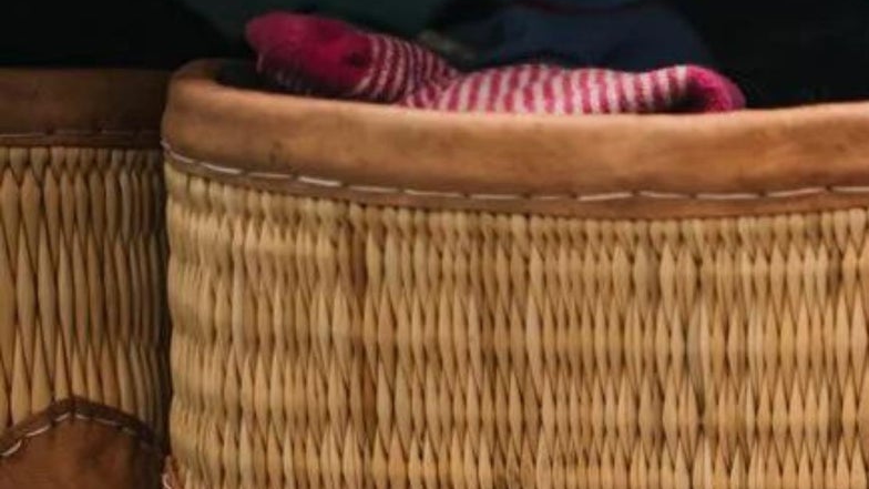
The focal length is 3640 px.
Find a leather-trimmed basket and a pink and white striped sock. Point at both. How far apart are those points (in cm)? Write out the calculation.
Leather-trimmed basket: at (661, 417), depth ≈ 132.1 cm
Pink and white striped sock: at (452, 90), depth ≈ 134.6 cm
Difference in the image plane ≈ 14.5 cm
Depth difference = 134.6 - 132.1 = 2.5 cm
Total distance = sqrt(difference in the image plane^2 + depth difference^2) = sqrt(14.5^2 + 2.5^2) = 14.7 cm
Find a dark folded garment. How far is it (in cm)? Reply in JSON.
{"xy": [823, 43], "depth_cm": 143.8}
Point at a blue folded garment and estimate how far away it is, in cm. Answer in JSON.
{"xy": [574, 14], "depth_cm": 138.0}
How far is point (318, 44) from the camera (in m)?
1.336
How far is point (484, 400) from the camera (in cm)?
132.9
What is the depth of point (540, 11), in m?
1.381
